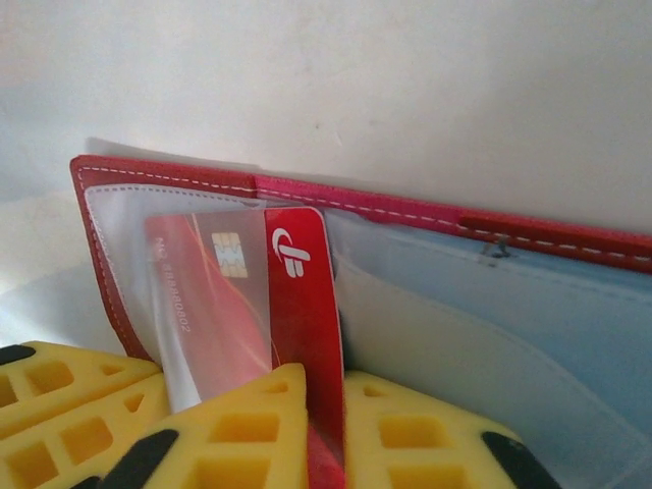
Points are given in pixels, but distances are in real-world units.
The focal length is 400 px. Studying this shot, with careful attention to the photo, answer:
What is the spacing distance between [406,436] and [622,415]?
3.4 centimetres

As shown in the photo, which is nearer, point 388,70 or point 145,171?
point 388,70

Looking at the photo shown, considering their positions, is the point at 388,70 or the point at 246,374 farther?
the point at 246,374

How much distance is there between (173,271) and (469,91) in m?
0.079

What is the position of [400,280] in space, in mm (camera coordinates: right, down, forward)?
(14, 7, 73)

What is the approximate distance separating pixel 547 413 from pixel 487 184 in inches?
1.63

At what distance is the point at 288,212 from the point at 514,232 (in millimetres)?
40

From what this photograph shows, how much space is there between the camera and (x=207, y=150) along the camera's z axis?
0.088 metres

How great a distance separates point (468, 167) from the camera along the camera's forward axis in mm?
64

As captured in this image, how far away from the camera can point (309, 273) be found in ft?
0.264

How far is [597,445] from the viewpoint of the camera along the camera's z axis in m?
0.067

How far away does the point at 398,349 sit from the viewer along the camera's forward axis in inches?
3.13

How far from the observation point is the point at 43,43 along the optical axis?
0.334 feet

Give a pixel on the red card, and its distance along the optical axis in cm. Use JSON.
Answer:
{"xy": [301, 307], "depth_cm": 8.4}

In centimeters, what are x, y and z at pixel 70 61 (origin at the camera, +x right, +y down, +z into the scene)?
(-6.4, -4.6, 9.9)

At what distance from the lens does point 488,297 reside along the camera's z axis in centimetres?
6.6

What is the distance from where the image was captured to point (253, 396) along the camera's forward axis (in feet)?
0.247
